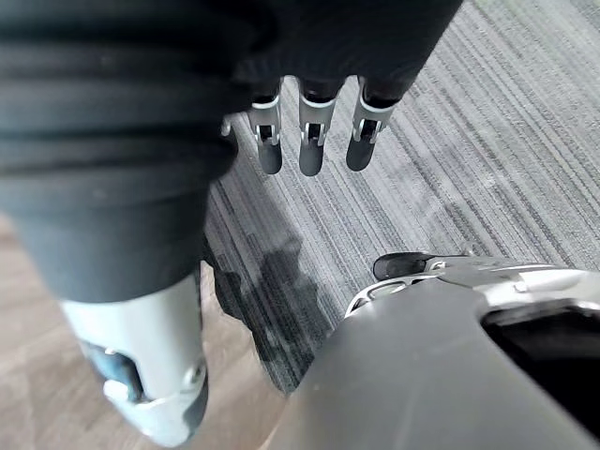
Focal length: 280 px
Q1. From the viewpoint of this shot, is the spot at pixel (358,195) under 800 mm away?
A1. Yep.

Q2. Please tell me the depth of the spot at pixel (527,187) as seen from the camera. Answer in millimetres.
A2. 508 mm.

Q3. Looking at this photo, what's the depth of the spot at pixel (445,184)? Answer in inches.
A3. 21.6 in.

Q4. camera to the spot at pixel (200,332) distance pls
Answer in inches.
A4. 3.0 in.

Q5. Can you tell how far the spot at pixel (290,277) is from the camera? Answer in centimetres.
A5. 62.6 cm.

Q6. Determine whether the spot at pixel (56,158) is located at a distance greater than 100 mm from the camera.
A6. Nope.

